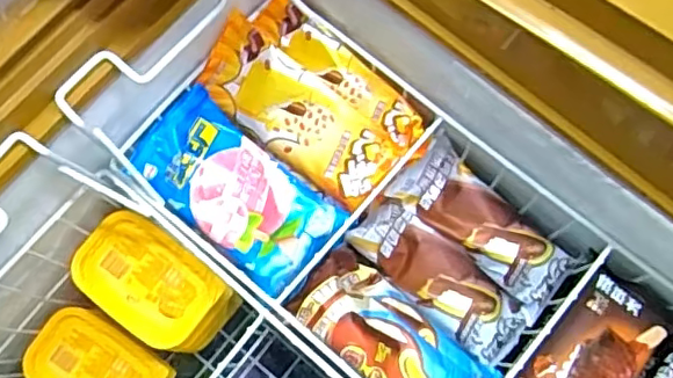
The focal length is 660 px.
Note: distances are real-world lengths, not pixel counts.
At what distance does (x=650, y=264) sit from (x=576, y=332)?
0.077 metres

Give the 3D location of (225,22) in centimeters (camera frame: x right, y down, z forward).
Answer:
(-9.2, -13.8, 54.6)

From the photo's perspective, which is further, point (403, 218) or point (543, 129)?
point (403, 218)

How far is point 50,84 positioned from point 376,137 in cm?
25.6

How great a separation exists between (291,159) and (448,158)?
0.145m

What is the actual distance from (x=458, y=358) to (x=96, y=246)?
1.089 ft

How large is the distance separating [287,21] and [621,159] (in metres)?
0.292

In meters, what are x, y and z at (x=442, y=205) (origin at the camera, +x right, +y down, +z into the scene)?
(0.095, 0.015, 0.592)

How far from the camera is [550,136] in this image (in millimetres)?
467

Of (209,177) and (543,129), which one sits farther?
(209,177)

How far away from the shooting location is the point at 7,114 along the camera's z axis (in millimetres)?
450

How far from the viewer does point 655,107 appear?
387mm

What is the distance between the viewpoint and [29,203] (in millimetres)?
511

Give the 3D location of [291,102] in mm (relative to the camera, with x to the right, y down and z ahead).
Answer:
(-37, -72, 554)

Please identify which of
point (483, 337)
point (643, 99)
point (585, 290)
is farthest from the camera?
point (483, 337)

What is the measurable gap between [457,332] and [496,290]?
0.052 metres

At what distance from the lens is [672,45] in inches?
14.27

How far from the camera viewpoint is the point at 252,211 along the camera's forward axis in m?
0.547

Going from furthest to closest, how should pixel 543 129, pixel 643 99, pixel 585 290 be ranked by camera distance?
pixel 585 290 > pixel 543 129 > pixel 643 99

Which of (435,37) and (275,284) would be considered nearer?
(435,37)

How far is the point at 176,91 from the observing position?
22.00 inches

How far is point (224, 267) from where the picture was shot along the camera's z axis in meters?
0.529

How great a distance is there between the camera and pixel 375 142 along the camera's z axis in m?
0.561
